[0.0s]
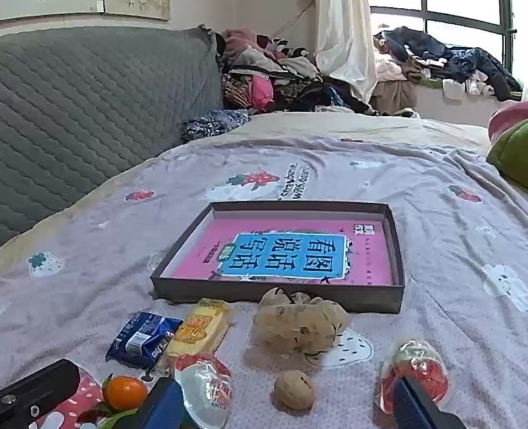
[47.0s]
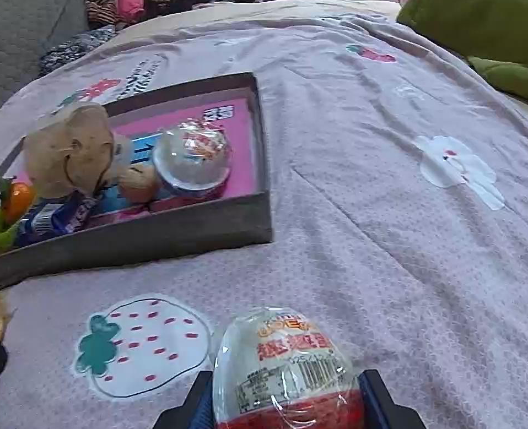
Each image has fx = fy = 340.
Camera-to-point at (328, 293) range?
About 16.3 centimeters

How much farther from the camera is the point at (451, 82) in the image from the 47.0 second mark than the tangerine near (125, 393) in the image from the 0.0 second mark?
14.0 centimeters

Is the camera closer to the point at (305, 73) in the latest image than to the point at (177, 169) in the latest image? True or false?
False

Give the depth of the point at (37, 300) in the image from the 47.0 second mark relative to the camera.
About 18.5 centimeters

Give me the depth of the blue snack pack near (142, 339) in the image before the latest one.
About 31.2 centimeters

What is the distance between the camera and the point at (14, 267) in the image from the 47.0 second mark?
About 19.4 centimeters

